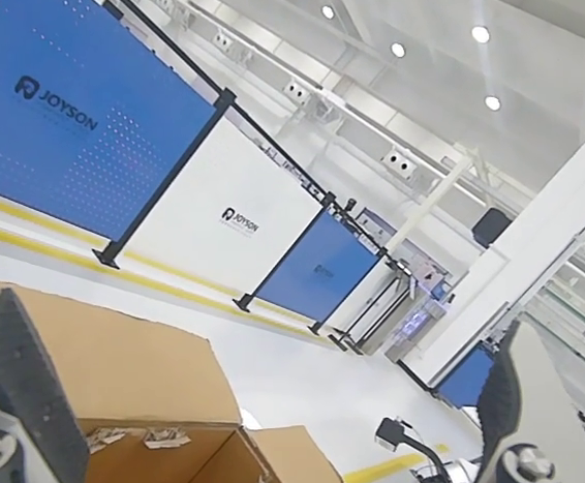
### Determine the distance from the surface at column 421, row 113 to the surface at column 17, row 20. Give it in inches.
323.5 in

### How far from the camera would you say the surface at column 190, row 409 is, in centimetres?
48.7 cm

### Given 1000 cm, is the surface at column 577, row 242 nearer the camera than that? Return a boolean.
true

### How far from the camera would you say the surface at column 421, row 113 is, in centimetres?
923.6 cm

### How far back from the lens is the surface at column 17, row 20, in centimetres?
185.4 cm

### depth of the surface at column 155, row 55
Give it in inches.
89.9 in

